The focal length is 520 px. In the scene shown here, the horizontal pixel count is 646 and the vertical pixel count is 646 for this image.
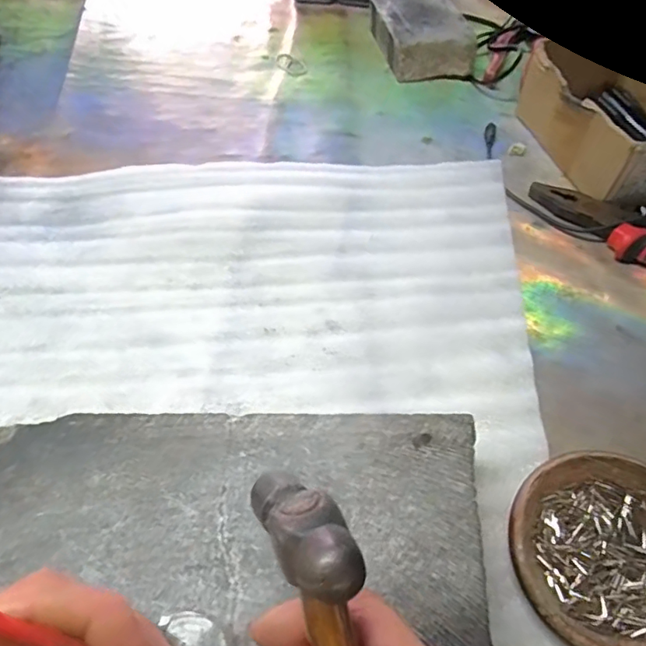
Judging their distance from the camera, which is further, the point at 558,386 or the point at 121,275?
the point at 121,275

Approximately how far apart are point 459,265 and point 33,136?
412 mm

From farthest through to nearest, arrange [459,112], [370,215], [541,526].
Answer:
[459,112]
[370,215]
[541,526]

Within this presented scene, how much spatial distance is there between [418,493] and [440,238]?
0.242 metres

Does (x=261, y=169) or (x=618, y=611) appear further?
(x=261, y=169)

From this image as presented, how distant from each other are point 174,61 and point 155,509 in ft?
1.729

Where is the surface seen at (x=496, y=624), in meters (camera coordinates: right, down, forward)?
(0.093, 0.161, 0.263)

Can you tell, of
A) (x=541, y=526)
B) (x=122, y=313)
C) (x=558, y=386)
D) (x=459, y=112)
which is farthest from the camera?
(x=459, y=112)

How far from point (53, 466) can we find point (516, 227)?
0.380 metres

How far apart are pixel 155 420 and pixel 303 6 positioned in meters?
0.614

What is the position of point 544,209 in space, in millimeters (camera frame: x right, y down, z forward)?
(193, -98, 448)

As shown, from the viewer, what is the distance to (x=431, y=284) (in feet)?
1.309

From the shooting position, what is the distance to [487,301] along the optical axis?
0.387 metres

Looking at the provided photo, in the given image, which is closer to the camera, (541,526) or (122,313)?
(541,526)

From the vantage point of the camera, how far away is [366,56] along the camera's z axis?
0.603m

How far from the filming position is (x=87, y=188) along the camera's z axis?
46.0 centimetres

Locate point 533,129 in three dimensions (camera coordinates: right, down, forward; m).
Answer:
(0.212, -0.193, 0.522)

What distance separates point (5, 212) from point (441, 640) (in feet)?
1.479

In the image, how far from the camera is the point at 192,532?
0.239 metres

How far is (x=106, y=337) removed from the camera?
369 millimetres

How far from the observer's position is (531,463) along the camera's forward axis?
12.33 inches

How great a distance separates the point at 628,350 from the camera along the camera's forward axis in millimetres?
365

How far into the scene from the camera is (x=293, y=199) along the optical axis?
0.439 m
